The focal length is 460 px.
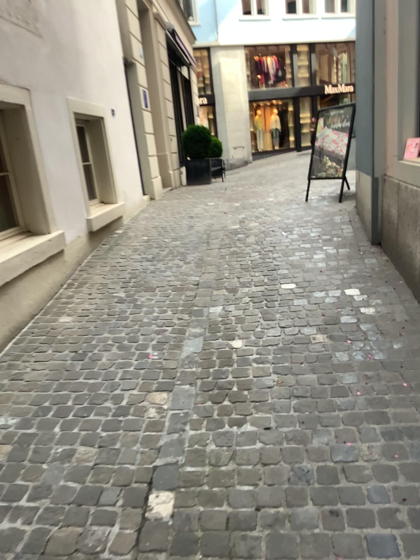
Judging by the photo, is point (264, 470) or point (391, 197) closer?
point (264, 470)

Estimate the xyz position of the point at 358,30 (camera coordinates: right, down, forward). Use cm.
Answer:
(134, -218, 414)

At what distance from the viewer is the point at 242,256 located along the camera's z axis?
4297 millimetres

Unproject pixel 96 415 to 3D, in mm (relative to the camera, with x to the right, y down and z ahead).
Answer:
(-556, 699, 2277)

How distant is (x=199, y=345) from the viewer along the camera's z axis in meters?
2.83

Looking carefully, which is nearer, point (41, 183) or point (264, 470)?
point (264, 470)

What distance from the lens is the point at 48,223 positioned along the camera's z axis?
12.8ft

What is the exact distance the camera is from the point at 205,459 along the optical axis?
194 centimetres

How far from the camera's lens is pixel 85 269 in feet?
14.1

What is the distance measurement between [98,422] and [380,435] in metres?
1.29

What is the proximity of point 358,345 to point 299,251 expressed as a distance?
1720 mm

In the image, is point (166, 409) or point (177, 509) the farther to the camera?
point (166, 409)

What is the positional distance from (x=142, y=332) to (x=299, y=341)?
103cm

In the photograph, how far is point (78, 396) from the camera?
2.44 meters

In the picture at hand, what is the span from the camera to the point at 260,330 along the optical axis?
2930 millimetres

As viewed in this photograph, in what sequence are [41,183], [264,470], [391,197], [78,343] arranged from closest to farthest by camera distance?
[264,470]
[78,343]
[391,197]
[41,183]

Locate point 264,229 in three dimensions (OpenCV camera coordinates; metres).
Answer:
(0.60, -0.48, 4.97)

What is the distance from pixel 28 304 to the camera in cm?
337

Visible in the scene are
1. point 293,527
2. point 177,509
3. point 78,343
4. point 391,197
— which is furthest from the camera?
point 391,197

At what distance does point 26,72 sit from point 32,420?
280cm

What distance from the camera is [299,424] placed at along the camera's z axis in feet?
6.76

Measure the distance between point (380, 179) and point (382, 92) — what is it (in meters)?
0.69

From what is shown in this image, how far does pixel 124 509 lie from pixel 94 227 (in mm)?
3597
